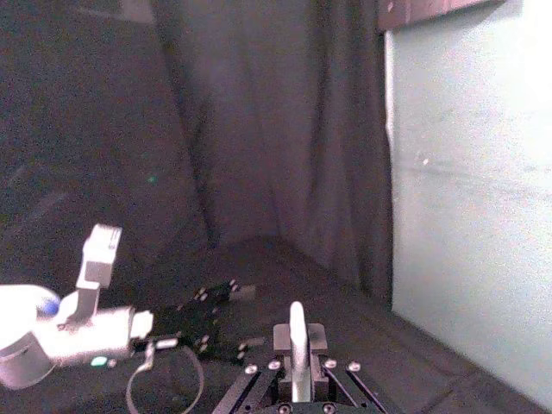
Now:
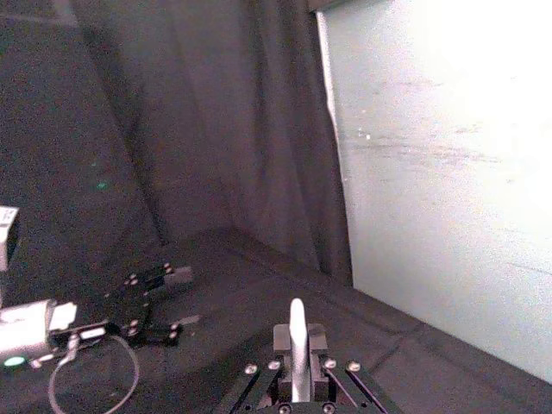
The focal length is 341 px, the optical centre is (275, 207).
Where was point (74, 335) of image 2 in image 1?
[151, 344]
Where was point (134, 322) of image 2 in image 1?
[205, 338]
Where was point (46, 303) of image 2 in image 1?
[128, 309]
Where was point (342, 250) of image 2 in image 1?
[384, 268]
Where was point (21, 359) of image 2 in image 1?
[104, 359]
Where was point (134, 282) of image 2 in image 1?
[203, 297]
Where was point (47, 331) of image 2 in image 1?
[129, 338]
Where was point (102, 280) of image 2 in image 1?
[154, 276]
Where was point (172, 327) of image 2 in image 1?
[240, 347]
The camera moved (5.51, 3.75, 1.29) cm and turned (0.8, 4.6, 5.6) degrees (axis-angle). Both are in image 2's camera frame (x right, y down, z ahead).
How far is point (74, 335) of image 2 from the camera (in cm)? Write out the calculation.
Same point in image 1: (151, 344)
Lens distortion: small
Corrected for the turn = (151, 344) rotated by (-0.8, -4.6, -5.6) degrees = (133, 367)
Shift in x = 133 − 74 = 59 px
Pixels from centre = 133 − 275 = -142 px
Depth = (focal length × move right − pixels from centre × move ahead) / shift = (341 × 5.51 − (-142) × 1.29) / 59 = (1878.91 − (-183.18)) / 59 = 2062.09 / 59 = 35.0 cm
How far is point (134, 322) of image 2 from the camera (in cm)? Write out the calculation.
Same point in image 1: (205, 338)
Lens distortion: small
Corrected for the turn = (205, 338) rotated by (-0.8, -4.6, -5.6) degrees = (189, 354)
Shift in x = 189 − 134 = 55 px
Pixels from centre = 189 − 275 = -86 px
Depth = (focal length × move right − pixels from centre × move ahead) / shift = (341 × 5.51 − (-86) × 1.29) / 55 = (1878.91 − (-110.94)) / 55 = 1989.85 / 55 = 36.2 cm
